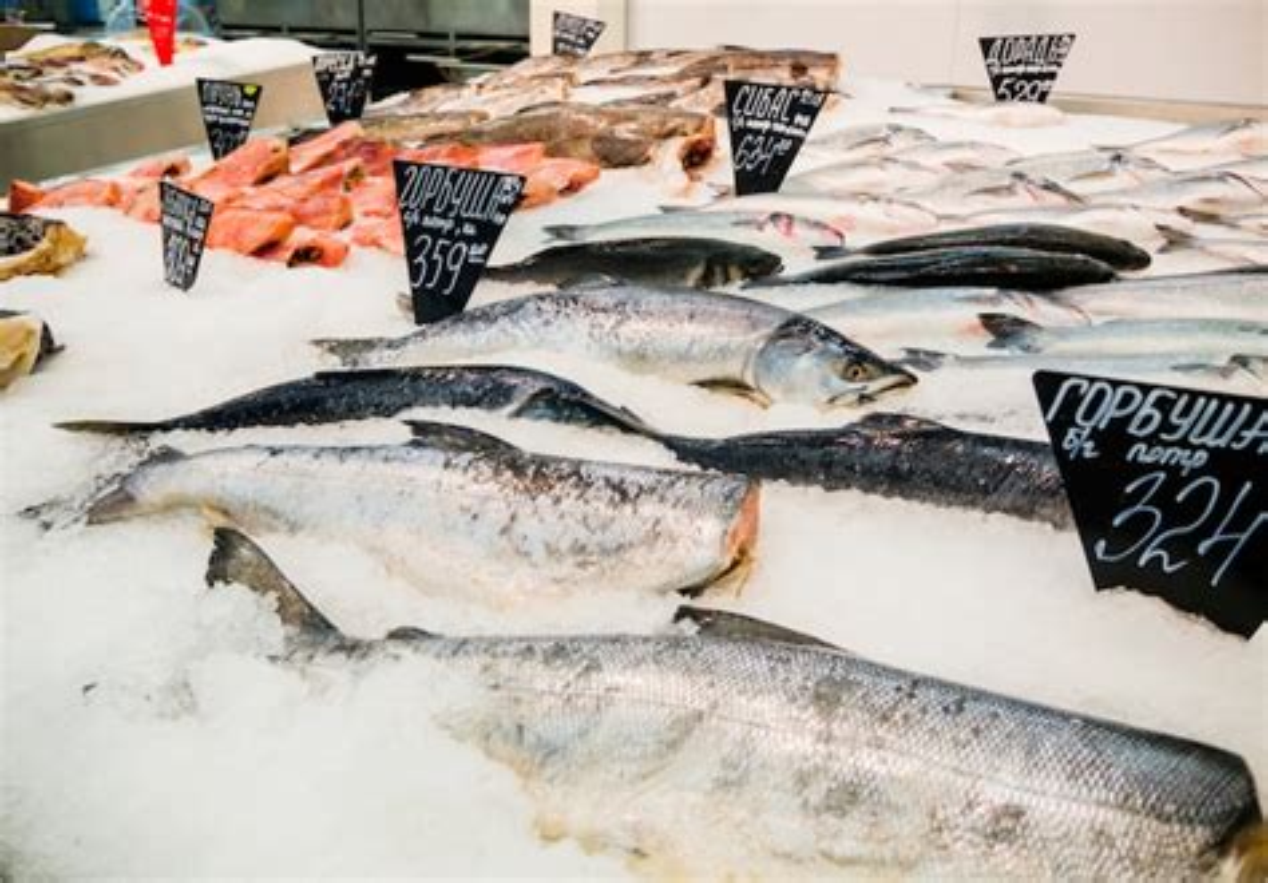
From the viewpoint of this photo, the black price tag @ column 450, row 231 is 44.3 inches away.
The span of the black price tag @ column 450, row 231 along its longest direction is 4.4 inches.
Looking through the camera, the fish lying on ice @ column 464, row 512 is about 32.0 inches away.
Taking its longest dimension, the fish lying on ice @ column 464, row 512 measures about 13.1 inches.
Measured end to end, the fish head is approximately 3.8 inches.
